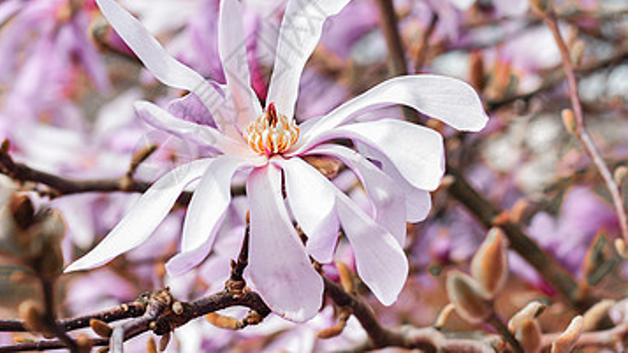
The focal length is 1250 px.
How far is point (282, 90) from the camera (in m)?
0.381
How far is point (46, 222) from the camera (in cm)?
28.4
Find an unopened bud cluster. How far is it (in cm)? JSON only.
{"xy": [25, 236], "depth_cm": 28.0}
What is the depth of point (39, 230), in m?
0.281
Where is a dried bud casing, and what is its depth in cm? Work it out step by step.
Pixel: (491, 262)
Edge pixels: (491, 297), (495, 227)
Apparent span = sqrt((495 - 491)^2 + (297 - 227)^2) = 70 px
Real span: about 1.9 cm
Depth = focal length * real span / apparent span = 1250 * 1.9 / 70 = 33.9 cm
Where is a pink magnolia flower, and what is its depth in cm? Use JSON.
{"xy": [285, 150], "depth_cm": 36.5}
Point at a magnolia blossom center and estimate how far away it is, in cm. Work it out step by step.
Pixel: (271, 132)
Edge pixels: (247, 137), (298, 127)
Apparent span = sqrt((298 - 247)^2 + (137 - 127)^2) = 52 px
Real span: about 1.5 cm
Depth = focal length * real span / apparent span = 1250 * 1.5 / 52 = 36.1 cm
